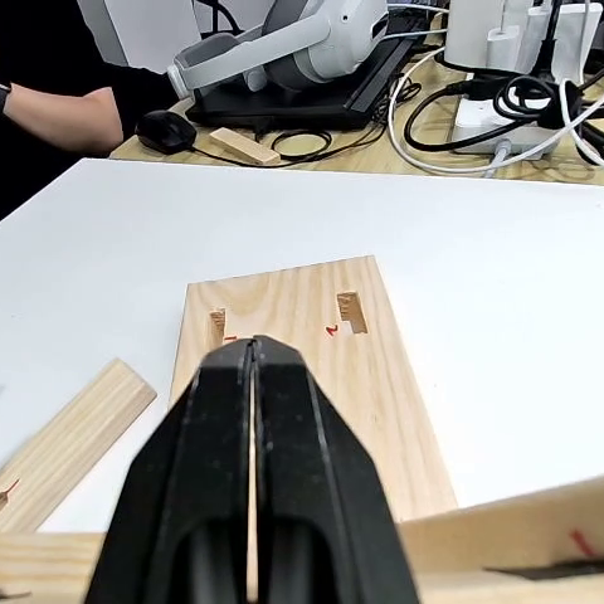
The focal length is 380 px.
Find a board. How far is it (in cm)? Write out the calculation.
Location: (24, 491)
Opposite edges: (30, 440), (74, 485)
Size in pixels = √((74 - 30)² + (485 - 440)²) = 63 px
Actual size ≈ 3.5 cm
Depth = focal length · actual size / size in pixels = 380 · 3.5 / 63 = 21.1 cm
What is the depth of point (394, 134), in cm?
36.8
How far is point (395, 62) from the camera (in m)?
0.441
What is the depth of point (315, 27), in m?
0.396
